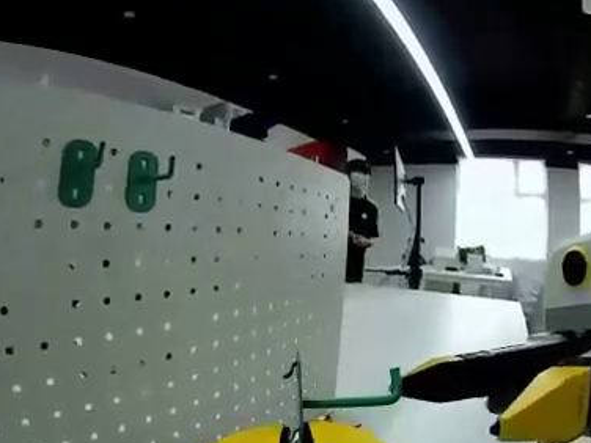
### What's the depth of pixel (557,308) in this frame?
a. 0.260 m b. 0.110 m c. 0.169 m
c

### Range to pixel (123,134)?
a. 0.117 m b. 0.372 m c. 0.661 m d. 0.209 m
d

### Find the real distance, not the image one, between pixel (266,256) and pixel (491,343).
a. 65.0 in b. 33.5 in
b

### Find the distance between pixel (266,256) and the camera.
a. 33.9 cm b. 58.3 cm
a

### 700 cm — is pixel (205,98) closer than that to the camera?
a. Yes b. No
a

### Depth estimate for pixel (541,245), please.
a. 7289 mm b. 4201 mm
b

